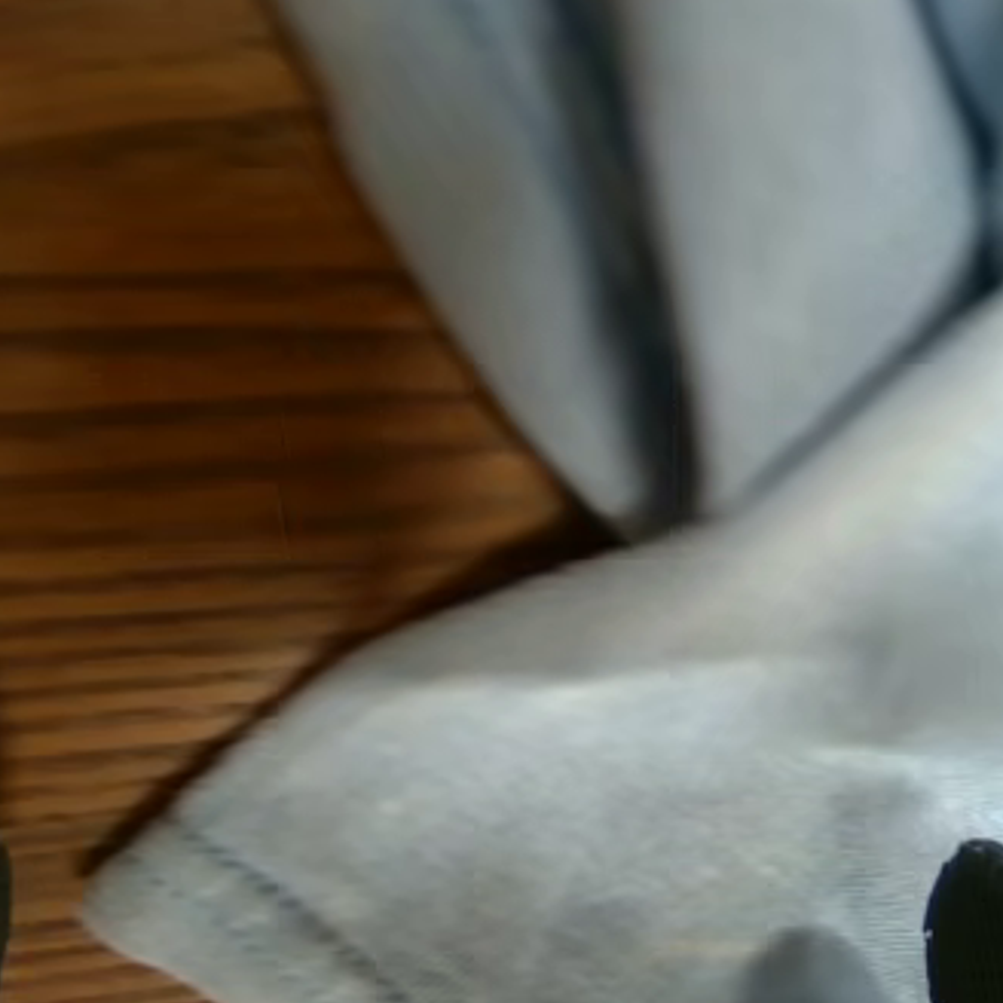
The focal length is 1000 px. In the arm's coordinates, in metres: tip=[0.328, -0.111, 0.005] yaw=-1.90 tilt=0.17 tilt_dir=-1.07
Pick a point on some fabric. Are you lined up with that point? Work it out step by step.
Fabric: pixel (934, 264)
Where the gripper would land: (454, 796)
Error right in the image ~ 0.045 m
Error up in the image ~ 0.057 m
Image right, in the arm's axes = (cos(yaw), sin(yaw)) = (cos(-1.90), sin(-1.90)) = (-0.323, -0.946)
Image up, in the arm's axes = (-sin(yaw), cos(yaw)) = (0.946, -0.323)
Move = error right * image right + error up * image up = 0.045 * (-0.323, -0.946) + 0.057 * (0.946, -0.323) = (0.039, -0.061) m
Target = tip + move = (0.328, -0.111) + (0.039, -0.061) = (0.367, -0.172) m
Distance to move = sqrt(0.039**2 + (-0.061)**2) = 0.072 m
Lined up (within 0.02 m)? 0.072 >= 0.02, so no
